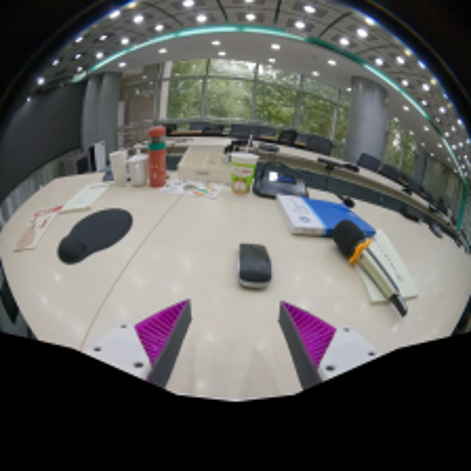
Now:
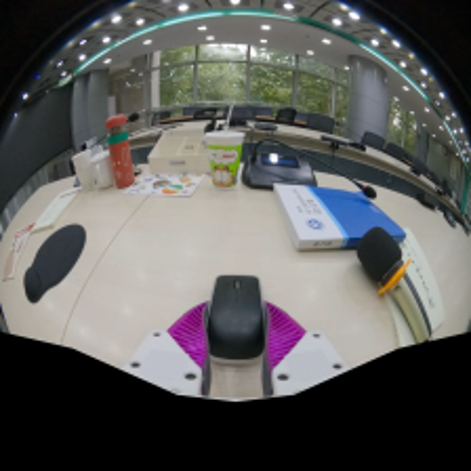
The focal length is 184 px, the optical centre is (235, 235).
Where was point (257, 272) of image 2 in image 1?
[265, 243]
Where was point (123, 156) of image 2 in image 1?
[160, 161]
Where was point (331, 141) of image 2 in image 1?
[326, 163]
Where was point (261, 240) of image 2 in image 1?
[269, 227]
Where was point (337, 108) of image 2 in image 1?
[337, 129]
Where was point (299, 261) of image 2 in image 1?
[293, 240]
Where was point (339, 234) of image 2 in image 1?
[321, 225]
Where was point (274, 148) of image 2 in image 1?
[277, 168]
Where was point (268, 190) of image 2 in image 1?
[272, 198]
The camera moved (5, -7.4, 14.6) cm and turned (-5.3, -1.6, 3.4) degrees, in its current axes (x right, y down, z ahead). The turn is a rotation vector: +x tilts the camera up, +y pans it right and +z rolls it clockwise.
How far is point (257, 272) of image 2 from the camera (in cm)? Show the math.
In image 1: (265, 243)
Lens distortion: small
Corrected for the turn = (265, 243) rotated by (5.3, 1.6, -3.4) degrees = (270, 224)
Disparity in y = 224 - 272 = -48 px
Pixels from centre = 224 - 235 = -11 px
Depth = (focal length * move down - pixels from centre * move ahead) / disparity = (184 * (-7.4) - (-11) * 14.6) / (-48) = (-1361.6 - (-160.6)) / (-48) = -1201 / (-48) = 25.0 cm
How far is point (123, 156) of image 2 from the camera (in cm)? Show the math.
In image 1: (160, 161)
Lens distortion: too large to triangulate
Estimated depth: about 40.8 cm
